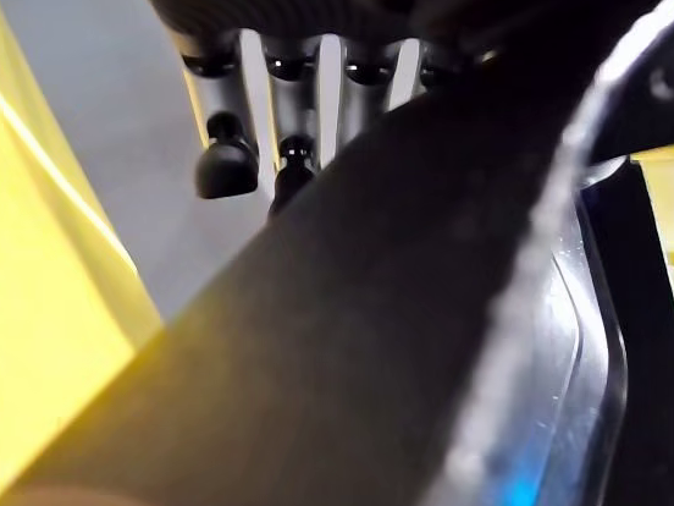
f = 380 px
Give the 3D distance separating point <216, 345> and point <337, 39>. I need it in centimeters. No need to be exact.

It comes to 6 cm.

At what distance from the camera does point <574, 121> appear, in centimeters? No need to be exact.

Estimated at 5 cm.

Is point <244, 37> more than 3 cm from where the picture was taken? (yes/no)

yes

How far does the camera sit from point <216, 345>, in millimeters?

The camera is 43 mm from point <216, 345>.

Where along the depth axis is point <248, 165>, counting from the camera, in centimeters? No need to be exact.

Close to 10 cm.

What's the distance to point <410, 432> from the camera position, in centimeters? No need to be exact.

3 cm, roughly.

